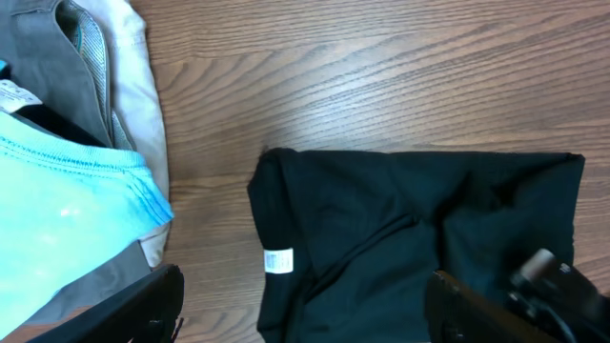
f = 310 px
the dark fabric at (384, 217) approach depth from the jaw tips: 21.1 centimetres
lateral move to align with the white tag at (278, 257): Left: 2.9 centimetres
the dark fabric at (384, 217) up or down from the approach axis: Down
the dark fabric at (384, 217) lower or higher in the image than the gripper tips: Higher
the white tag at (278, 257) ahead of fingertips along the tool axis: 19.5 centimetres
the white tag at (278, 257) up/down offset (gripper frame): Down: 16.3 centimetres
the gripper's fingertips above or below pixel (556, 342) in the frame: Above
